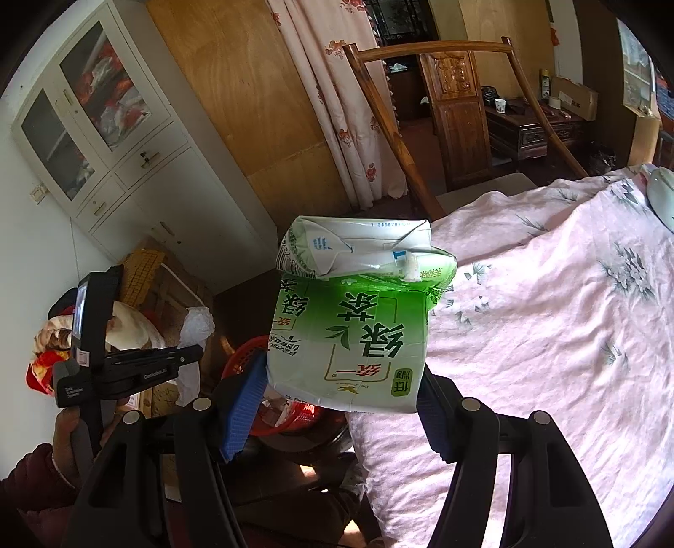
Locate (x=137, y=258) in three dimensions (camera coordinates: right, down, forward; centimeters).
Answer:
(-92.7, -13.5, 92.8)

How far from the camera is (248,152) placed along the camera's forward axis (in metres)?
1.26

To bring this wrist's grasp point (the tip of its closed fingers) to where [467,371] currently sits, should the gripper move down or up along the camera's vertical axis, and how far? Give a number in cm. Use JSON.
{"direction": "down", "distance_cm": 3.5}

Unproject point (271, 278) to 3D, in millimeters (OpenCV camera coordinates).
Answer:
(-380, -53, 1425)

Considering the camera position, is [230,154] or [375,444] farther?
[230,154]

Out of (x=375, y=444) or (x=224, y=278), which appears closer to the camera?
(x=375, y=444)

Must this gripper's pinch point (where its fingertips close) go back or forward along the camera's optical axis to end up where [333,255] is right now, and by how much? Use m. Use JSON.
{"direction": "back", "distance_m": 0.033}

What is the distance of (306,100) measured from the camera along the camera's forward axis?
113.7 cm

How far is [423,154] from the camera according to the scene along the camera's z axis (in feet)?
6.57

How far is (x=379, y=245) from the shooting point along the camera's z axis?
0.10 m

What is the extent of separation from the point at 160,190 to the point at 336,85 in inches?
40.98

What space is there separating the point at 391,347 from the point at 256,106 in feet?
4.81

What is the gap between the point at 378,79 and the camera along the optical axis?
43.73 inches

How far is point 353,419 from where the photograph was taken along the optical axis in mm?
203

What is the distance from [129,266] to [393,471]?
4.204ft

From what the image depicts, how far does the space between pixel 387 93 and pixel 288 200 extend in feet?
3.01

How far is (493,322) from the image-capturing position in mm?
209

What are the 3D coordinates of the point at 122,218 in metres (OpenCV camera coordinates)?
(-1.060, -0.335, 0.910)

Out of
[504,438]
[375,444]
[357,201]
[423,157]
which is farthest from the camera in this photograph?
[423,157]

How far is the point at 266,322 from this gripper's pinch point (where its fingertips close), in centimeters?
119.8

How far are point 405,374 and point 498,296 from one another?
7.26 inches

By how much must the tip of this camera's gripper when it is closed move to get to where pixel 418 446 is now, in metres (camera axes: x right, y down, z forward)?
(0.061, 0.088, 0.040)

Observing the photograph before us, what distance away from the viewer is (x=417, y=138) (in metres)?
2.23

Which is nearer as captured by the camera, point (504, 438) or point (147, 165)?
point (504, 438)

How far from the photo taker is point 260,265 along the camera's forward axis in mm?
1426

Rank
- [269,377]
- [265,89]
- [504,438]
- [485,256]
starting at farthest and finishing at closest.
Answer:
[265,89] > [485,256] > [269,377] > [504,438]

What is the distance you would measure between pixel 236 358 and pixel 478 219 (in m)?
0.51
